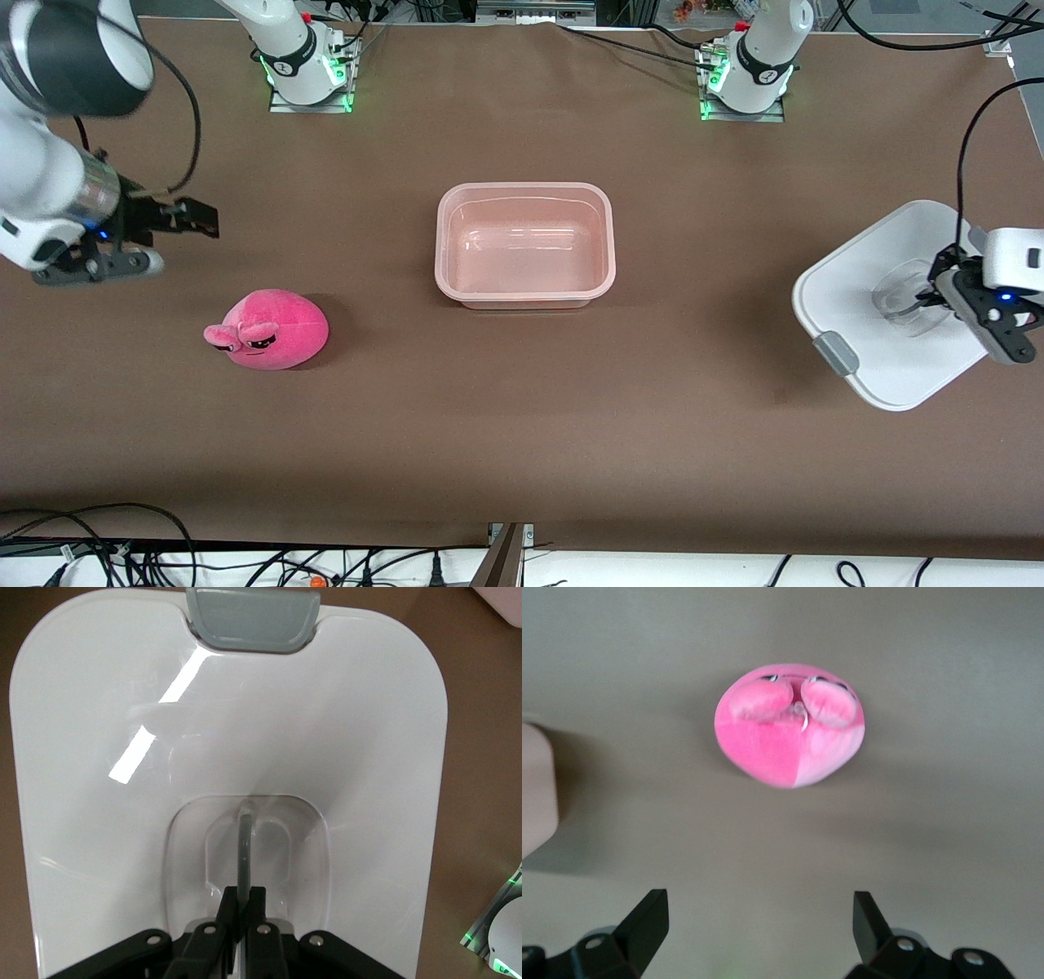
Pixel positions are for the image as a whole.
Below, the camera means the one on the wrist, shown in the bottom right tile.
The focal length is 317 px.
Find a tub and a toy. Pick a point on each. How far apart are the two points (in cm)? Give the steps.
Tub: at (534, 792), depth ~ 42.6 cm
Toy: at (790, 738), depth ~ 32.4 cm
Offset across the image ~ 35.2 cm
Depth offset = 42.6 - 32.4 = 10.2 cm
Distance = sqrt(offset across the image**2 + depth offset**2) = sqrt(35.2**2 + 10.2**2) = 36.6 cm
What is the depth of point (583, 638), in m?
0.44
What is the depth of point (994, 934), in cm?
57.2
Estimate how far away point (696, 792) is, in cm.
50.0
